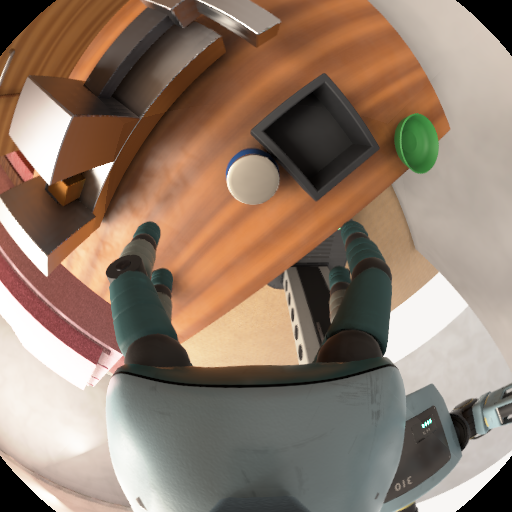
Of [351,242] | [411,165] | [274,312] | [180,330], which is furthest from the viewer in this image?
[274,312]

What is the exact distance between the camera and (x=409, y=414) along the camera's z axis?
0.190 m

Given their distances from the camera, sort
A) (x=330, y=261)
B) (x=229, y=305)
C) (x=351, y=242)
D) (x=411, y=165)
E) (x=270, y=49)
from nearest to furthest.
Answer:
(x=351, y=242)
(x=270, y=49)
(x=411, y=165)
(x=229, y=305)
(x=330, y=261)

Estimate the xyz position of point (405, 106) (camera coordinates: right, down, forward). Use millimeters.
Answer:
(223, -223, 169)

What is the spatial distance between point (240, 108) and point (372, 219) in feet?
3.714

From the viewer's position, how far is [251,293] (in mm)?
349

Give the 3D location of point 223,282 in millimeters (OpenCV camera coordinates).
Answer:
(-56, 46, 333)

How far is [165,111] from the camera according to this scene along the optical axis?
17.4 centimetres

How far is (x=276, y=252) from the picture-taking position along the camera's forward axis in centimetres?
30.3

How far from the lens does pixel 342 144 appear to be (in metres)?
0.198

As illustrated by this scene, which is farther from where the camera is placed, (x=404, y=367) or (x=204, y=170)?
(x=404, y=367)

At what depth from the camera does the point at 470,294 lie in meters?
0.585

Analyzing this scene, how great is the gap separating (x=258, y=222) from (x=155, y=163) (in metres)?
0.168

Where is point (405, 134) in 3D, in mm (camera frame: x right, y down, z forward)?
(220, -179, 189)

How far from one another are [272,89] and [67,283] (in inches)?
43.84

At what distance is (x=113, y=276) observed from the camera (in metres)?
0.062

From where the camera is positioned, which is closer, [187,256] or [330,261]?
[187,256]

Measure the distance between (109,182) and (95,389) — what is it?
386.0 centimetres

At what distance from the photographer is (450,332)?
76.92 inches

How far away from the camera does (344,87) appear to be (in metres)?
0.168

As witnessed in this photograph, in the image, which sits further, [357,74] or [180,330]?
[180,330]

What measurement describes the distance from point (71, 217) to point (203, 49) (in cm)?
23.8

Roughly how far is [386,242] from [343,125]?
125.1 cm
